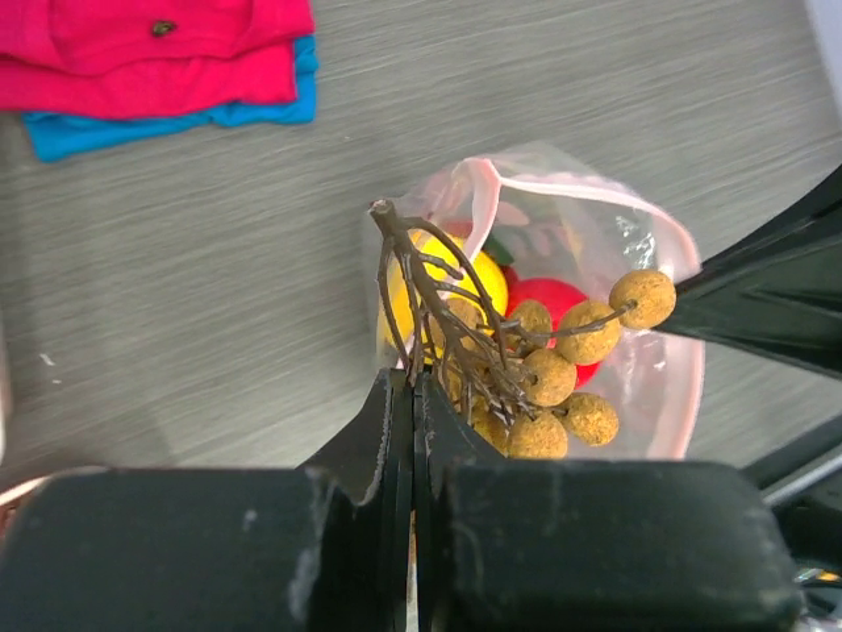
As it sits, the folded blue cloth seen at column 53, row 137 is 22mm tall.
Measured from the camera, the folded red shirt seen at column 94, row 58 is 375mm away.
